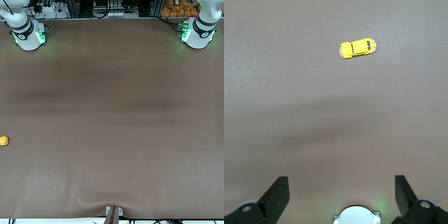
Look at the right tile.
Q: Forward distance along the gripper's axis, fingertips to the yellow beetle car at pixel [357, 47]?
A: 387 millimeters
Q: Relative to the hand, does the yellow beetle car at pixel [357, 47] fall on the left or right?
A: Right
